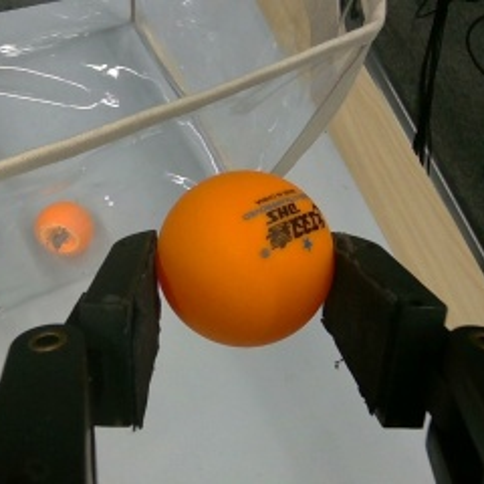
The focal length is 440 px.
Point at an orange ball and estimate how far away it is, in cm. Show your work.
Position in the image: (63, 230)
Endpoints: (35, 228), (93, 228)
Apparent size = 93 - 35 = 58 px
Real size: about 4.0 cm
Depth = focal length * real size / apparent size = 440 * 4.0 / 58 = 30.3 cm
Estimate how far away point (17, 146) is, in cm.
34.7
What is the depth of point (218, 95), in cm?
15.9
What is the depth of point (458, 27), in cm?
137.1
